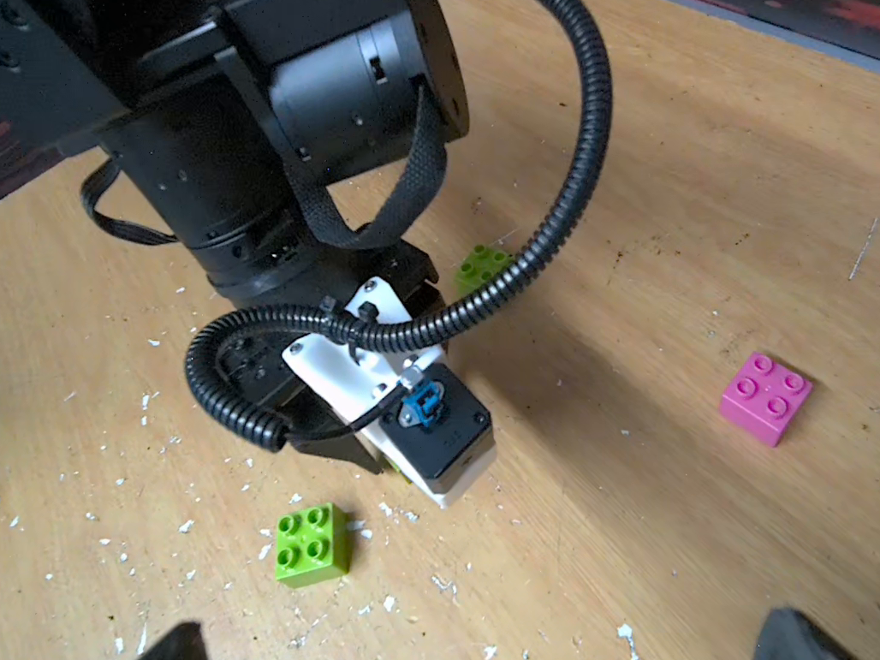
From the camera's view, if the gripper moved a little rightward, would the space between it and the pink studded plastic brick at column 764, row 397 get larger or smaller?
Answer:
smaller
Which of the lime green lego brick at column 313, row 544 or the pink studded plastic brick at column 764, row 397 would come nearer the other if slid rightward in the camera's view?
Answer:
the lime green lego brick
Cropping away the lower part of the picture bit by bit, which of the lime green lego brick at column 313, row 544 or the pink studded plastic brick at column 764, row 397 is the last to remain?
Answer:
the pink studded plastic brick
